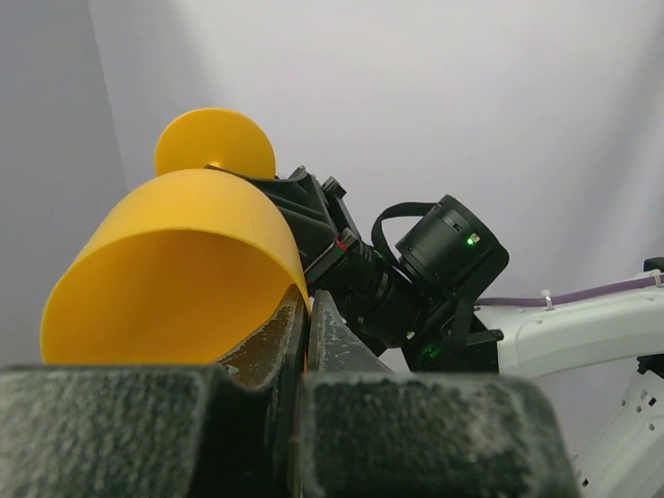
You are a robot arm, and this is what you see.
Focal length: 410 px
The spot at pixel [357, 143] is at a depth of 680 mm.
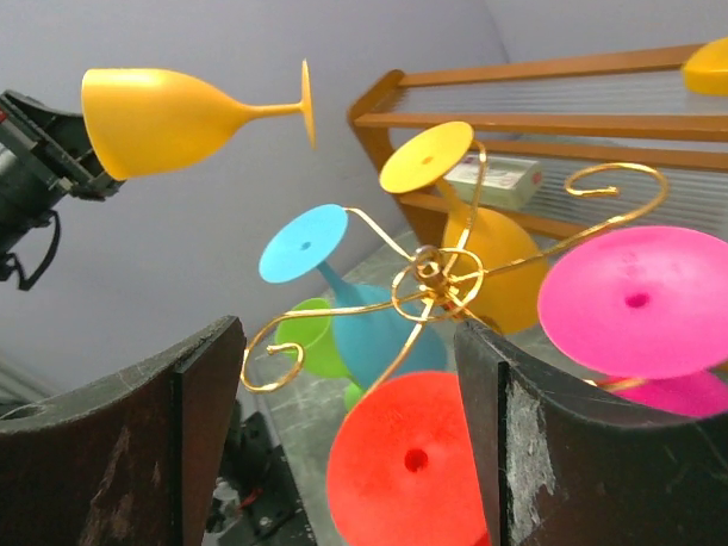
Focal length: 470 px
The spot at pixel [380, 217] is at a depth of 913 mm.
